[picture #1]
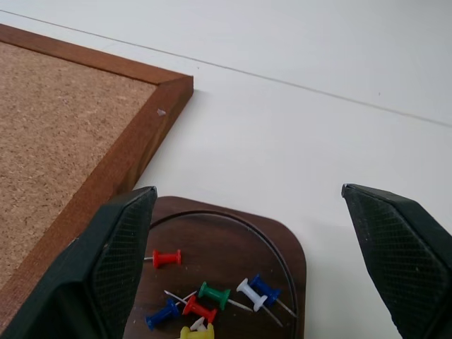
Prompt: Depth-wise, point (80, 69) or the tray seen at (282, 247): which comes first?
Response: tray seen at (282, 247)

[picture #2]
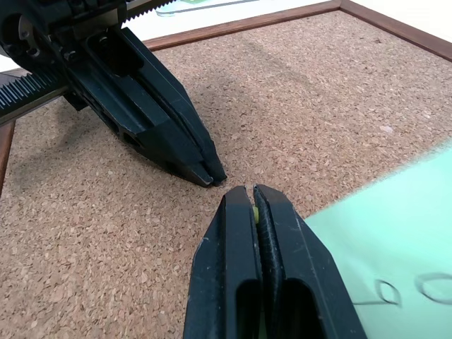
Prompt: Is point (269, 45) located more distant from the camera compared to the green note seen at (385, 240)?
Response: yes

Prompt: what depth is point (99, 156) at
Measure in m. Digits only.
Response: 0.136

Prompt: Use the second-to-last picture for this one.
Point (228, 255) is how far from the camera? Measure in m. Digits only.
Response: 0.132

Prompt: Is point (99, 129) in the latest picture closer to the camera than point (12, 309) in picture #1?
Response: no

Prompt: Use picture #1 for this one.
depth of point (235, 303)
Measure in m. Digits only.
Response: 0.121

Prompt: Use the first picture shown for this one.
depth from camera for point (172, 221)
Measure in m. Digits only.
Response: 0.139

